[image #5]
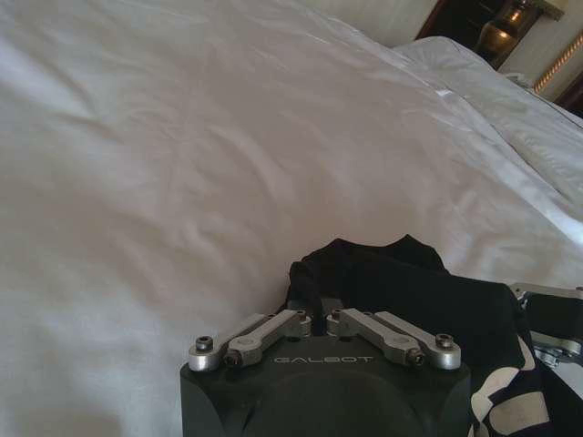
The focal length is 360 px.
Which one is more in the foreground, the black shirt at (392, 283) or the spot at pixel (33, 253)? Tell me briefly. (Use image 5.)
The spot at pixel (33, 253), it seems.

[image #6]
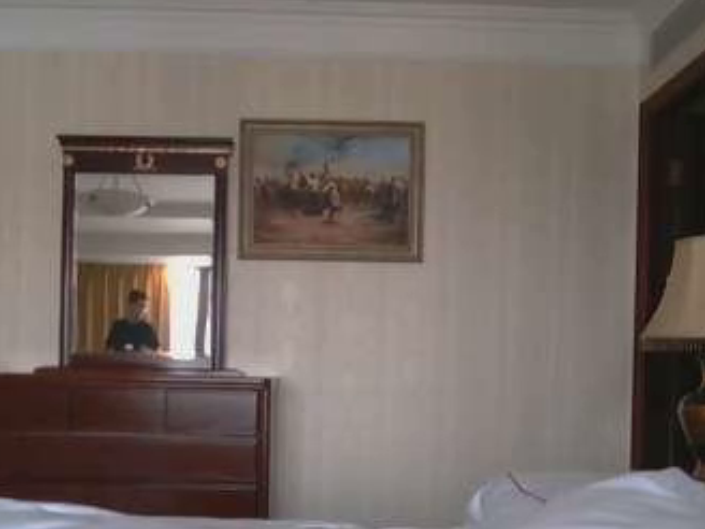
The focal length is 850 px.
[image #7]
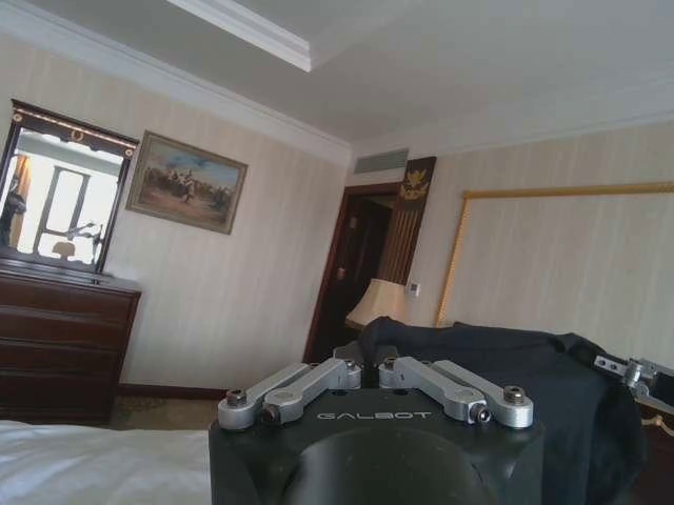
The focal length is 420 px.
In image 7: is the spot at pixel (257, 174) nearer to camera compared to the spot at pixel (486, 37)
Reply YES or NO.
NO

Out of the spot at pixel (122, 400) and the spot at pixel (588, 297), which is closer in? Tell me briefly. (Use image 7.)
The spot at pixel (588, 297) is the nearer one.

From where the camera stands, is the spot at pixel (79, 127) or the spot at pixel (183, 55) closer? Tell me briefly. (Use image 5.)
The spot at pixel (79, 127) is the nearer one.

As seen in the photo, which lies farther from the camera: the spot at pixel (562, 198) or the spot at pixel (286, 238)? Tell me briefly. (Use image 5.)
The spot at pixel (562, 198) is the farther one.

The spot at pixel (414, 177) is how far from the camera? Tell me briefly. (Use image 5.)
48.9 cm or so.

